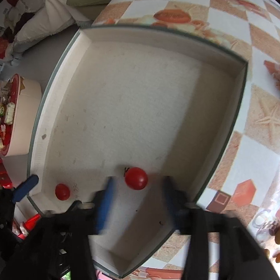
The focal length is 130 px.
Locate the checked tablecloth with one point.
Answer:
(264, 120)

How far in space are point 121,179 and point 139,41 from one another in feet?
0.538

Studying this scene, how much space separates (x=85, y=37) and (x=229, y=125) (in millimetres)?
207

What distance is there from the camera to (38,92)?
86.6 cm

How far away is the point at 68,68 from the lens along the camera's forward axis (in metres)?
0.150

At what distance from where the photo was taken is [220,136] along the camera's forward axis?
0.346ft

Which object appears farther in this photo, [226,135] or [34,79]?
[34,79]

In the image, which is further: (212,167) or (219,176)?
(219,176)

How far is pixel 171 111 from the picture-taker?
0.410 feet

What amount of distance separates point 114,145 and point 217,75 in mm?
133

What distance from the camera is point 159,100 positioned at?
0.128m

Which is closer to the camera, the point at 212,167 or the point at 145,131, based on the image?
the point at 212,167

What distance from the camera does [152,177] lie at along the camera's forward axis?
0.129 metres

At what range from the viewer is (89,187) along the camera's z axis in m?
0.151

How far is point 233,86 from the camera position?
106mm

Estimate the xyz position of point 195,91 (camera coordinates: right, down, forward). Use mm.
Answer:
(54, -49, 119)

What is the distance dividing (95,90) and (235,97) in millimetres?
152

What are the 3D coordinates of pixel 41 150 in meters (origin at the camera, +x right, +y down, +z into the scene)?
(-0.153, 0.014, 0.168)
